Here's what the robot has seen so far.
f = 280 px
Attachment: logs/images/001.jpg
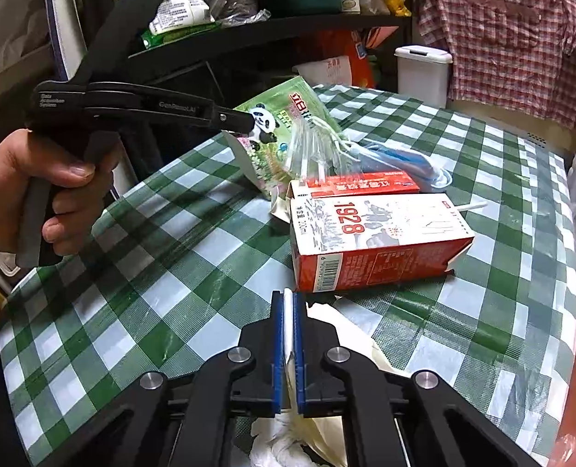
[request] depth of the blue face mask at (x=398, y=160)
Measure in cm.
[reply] 24.2 centimeters
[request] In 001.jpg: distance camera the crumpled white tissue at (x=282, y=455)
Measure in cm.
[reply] 9.9 centimeters
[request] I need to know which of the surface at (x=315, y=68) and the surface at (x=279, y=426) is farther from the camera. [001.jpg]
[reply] the surface at (x=315, y=68)
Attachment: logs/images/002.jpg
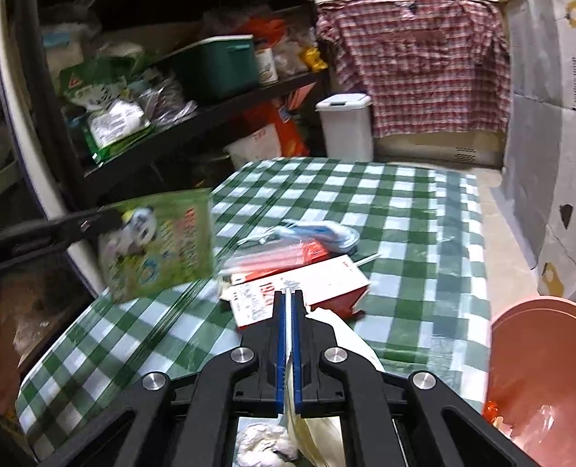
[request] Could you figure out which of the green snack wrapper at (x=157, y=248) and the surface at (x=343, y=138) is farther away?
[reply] the surface at (x=343, y=138)
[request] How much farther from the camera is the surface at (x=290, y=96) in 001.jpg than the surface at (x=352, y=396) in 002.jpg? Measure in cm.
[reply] 20.5 centimeters
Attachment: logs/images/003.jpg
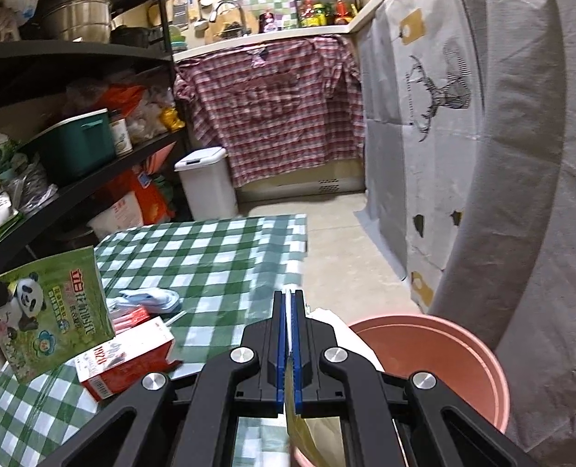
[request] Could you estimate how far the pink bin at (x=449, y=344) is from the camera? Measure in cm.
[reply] 30.7 centimeters
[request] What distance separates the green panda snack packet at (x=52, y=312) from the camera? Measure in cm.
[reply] 16.9 centimeters
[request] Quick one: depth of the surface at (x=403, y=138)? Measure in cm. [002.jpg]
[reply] 118.8 centimeters
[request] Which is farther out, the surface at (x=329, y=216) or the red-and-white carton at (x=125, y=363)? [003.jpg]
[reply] the surface at (x=329, y=216)
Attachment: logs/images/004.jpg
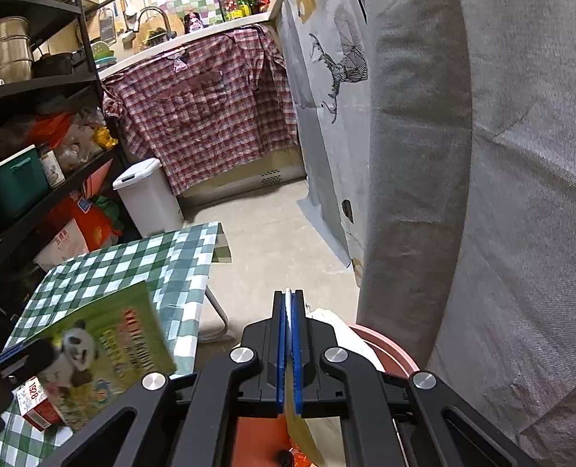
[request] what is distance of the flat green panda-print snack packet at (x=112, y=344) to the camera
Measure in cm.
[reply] 16.9 centimeters
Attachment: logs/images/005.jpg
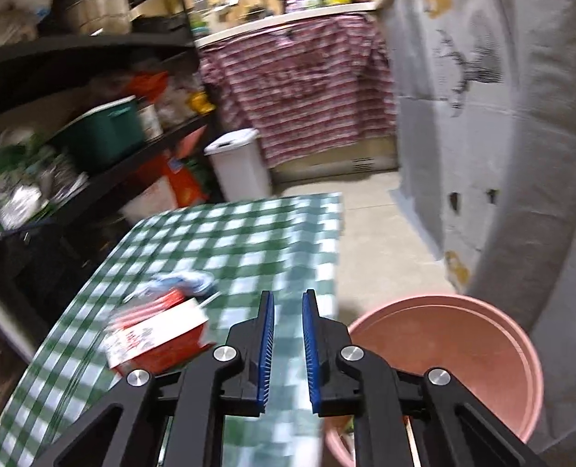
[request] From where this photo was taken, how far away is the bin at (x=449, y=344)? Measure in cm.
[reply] 32.8 centimeters
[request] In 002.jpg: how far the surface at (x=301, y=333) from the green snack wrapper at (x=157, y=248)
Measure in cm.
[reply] 19.7 centimeters
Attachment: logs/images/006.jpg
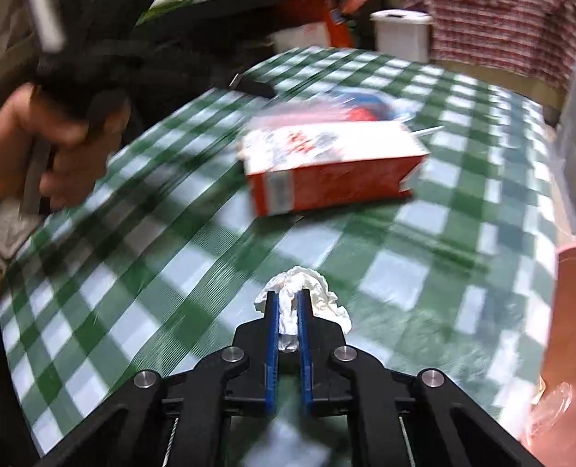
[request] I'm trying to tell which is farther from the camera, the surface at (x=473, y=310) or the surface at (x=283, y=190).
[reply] the surface at (x=283, y=190)
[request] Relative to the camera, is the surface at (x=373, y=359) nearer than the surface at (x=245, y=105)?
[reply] yes
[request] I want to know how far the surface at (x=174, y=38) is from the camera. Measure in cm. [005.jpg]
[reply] 84.6 centimeters
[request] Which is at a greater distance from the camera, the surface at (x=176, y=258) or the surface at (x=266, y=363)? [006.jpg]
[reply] the surface at (x=176, y=258)
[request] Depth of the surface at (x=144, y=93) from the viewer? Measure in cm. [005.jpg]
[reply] 78.1 centimeters
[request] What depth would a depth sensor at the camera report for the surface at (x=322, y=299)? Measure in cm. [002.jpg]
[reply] 23.1 centimeters
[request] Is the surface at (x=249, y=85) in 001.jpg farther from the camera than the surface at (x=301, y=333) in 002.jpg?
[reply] yes
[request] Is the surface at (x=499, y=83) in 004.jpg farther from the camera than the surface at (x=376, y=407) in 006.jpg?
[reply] yes
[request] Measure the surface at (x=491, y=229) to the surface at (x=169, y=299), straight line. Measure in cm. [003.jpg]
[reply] 43.9 centimeters
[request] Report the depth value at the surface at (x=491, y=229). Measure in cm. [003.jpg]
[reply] 29.9 centimeters
